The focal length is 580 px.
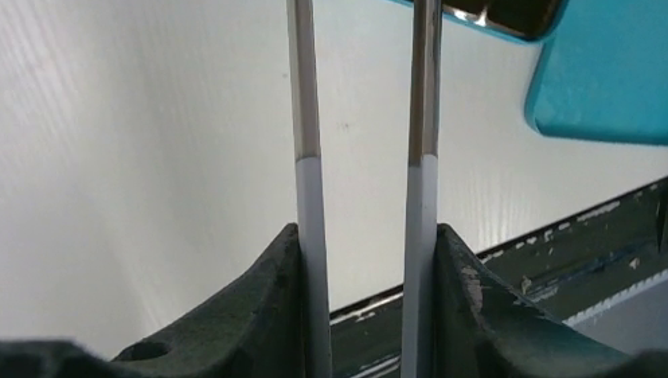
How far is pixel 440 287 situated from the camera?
0.105 metres

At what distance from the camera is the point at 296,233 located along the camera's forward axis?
0.427 feet

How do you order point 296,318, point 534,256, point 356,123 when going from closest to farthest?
point 296,318
point 356,123
point 534,256

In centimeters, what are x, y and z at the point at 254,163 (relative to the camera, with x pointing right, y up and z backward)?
(-4.7, 1.6, -35.4)

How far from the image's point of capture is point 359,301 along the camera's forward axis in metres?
0.439

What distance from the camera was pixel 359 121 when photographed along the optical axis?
366 mm

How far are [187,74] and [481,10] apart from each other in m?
0.161

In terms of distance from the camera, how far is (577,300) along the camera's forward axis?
53.8 cm

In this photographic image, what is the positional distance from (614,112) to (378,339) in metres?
0.259

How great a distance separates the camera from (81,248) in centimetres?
34.0

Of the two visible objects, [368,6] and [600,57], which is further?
[600,57]

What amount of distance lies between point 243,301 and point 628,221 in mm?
506

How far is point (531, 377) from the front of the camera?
0.042 m

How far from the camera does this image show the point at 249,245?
0.380 m

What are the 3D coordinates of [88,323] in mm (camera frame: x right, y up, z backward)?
(-147, -80, -364)

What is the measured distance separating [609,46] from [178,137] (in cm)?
30.7

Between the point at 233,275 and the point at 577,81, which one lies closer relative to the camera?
the point at 233,275

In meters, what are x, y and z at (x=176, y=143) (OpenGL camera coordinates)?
(-0.087, 0.026, -0.330)

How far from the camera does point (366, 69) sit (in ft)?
1.148

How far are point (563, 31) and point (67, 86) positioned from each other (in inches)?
12.19

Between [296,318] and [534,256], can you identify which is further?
[534,256]

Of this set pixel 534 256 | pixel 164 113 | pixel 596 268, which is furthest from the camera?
pixel 596 268

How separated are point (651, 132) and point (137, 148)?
1.317 ft
